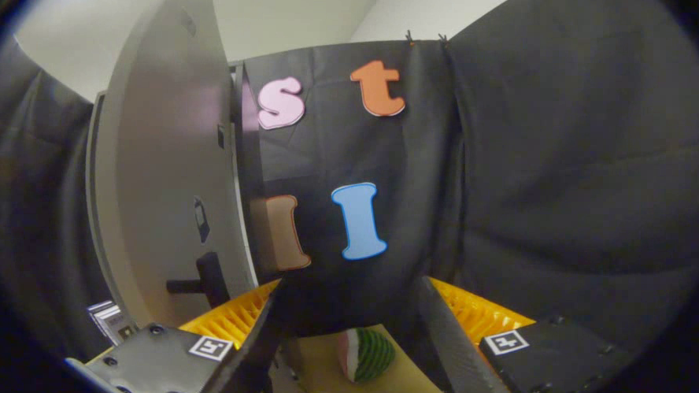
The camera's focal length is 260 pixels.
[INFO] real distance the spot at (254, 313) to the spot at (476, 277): 34 inches
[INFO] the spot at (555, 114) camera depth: 18 inches
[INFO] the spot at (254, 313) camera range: 4 inches
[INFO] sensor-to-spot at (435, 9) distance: 35 inches
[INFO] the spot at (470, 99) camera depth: 31 inches
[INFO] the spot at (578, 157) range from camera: 16 inches
